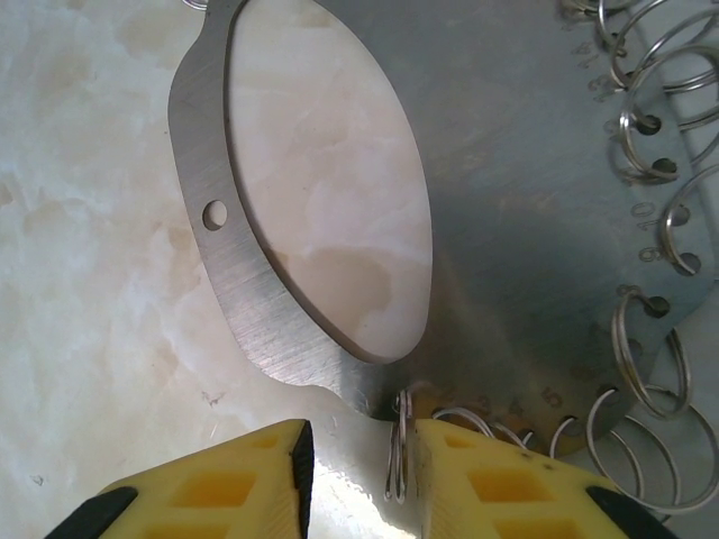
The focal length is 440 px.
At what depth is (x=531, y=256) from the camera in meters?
0.097

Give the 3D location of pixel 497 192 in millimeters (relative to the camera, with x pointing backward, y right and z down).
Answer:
(-101, 32, -19)

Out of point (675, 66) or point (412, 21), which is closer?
point (675, 66)

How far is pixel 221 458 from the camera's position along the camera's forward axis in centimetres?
7.3

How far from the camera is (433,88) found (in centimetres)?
10.9

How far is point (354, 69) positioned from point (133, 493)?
0.353 feet

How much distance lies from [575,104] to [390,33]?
0.051 meters

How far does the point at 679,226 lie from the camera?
3.43 inches

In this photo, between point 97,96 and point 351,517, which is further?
point 97,96

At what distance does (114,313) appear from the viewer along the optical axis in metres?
0.146

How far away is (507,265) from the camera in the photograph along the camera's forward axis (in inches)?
3.88

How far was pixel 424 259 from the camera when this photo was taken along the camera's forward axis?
0.350 feet

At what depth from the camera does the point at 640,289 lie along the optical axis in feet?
0.288

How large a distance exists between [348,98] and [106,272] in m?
0.100

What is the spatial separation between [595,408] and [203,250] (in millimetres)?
110

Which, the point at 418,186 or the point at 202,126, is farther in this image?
the point at 202,126

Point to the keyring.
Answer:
(628, 148)

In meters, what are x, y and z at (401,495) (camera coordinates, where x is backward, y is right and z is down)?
(-0.103, 0.010, 0.052)
